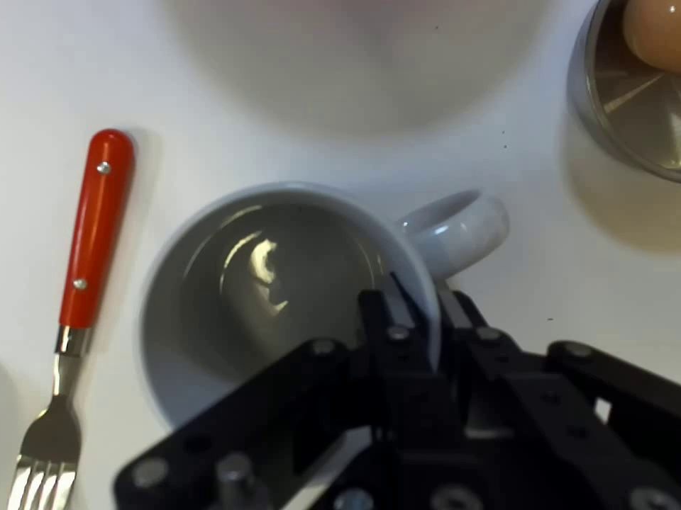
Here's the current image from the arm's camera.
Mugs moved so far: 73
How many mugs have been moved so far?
So far, 73 mugs have been moved.

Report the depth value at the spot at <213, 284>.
0.197 m

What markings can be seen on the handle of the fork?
Two round silver rivets

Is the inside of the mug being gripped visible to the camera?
Yes, it is

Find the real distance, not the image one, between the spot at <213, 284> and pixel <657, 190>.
0.197 m

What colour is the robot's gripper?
Black

